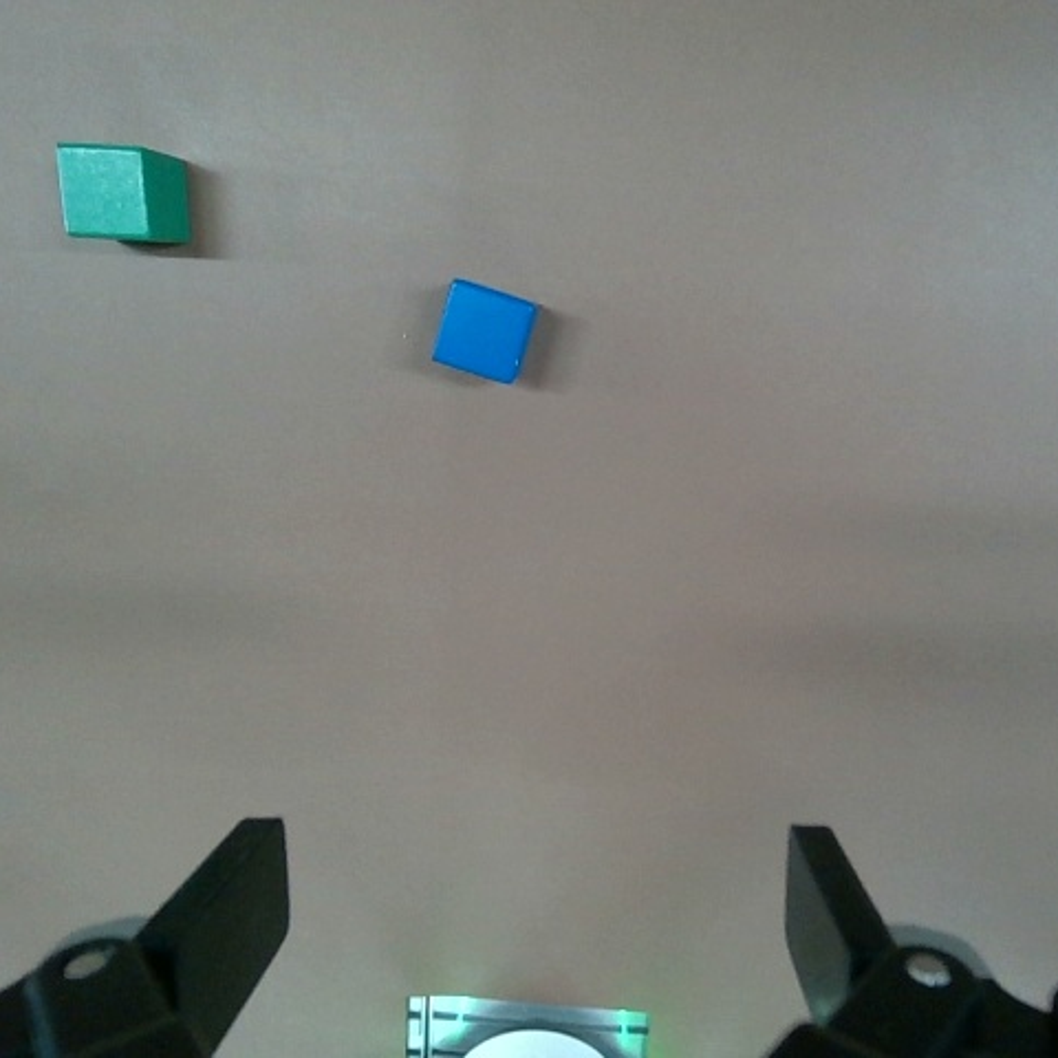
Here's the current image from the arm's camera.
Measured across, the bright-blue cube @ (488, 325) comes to 0.05 meters.
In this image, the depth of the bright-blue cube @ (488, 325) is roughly 0.50 meters.
